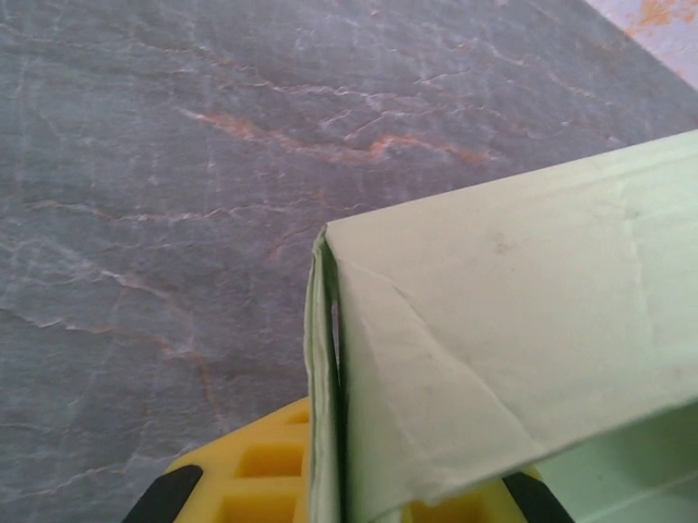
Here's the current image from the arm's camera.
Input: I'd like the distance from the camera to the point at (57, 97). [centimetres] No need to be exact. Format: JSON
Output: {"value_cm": 17}
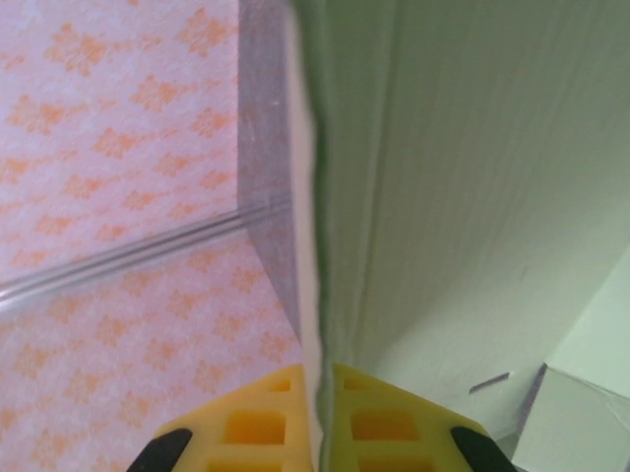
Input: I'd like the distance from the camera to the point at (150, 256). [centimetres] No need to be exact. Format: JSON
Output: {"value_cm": 75}
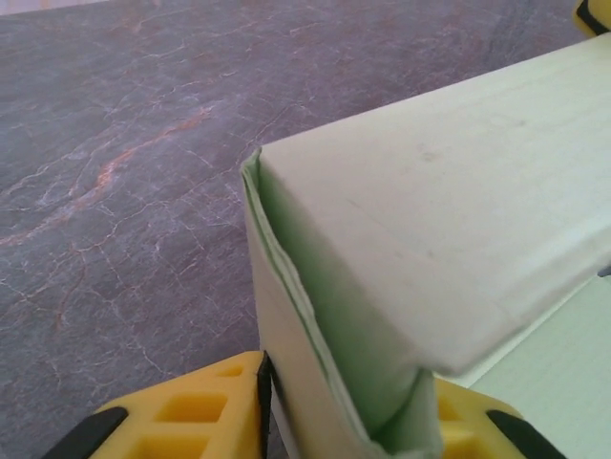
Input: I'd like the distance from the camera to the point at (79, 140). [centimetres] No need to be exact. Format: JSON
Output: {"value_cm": 22}
